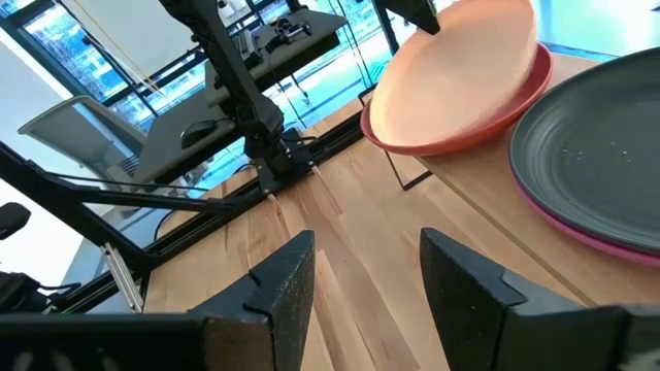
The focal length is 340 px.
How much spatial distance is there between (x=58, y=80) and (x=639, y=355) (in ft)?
13.678

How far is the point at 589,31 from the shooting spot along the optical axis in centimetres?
208.8

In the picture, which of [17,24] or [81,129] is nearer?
[81,129]

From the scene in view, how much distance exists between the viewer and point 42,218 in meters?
2.936

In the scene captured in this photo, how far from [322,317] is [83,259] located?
134.91 inches

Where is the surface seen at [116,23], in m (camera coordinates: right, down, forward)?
(-1.874, -1.386, 2.807)

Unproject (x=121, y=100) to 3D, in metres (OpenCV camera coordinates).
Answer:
(-2.085, -0.831, 3.204)

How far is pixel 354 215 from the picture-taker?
0.557m

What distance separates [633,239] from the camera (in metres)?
0.179

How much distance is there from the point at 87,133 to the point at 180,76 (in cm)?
159.2

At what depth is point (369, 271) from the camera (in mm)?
462

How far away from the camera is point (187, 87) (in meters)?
3.189

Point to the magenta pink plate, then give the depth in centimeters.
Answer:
(578, 233), 20.1 centimeters

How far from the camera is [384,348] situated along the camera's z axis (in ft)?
1.231

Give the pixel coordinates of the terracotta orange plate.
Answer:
(413,139)

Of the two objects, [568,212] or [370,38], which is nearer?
[568,212]

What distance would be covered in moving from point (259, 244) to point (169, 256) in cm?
24.2

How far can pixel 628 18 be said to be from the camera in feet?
6.585

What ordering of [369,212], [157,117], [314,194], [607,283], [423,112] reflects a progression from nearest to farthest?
[607,283] < [423,112] < [369,212] < [314,194] < [157,117]
